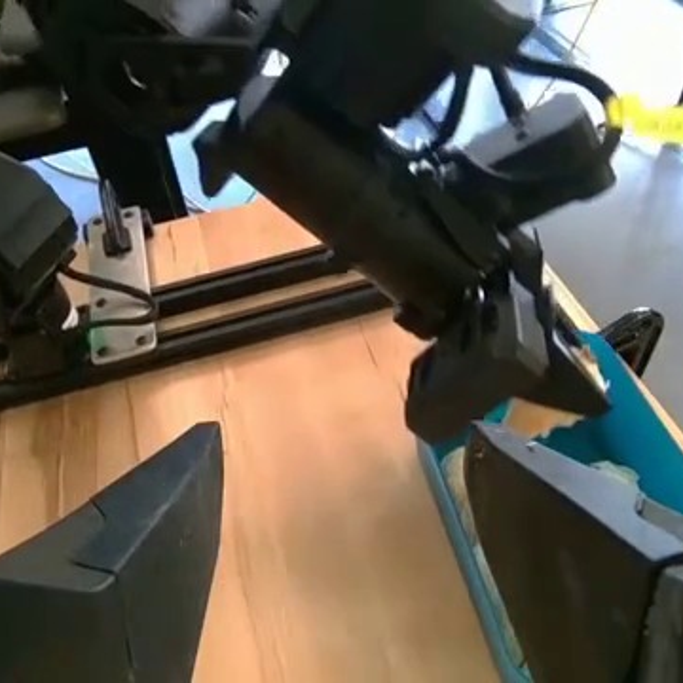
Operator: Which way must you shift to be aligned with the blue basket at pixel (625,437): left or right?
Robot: right
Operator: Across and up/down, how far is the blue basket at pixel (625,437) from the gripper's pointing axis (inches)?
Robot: The gripper should go 7.2 in to the right and 4.9 in down.
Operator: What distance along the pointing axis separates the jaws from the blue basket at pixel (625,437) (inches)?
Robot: 8.9 in from the fingertips.
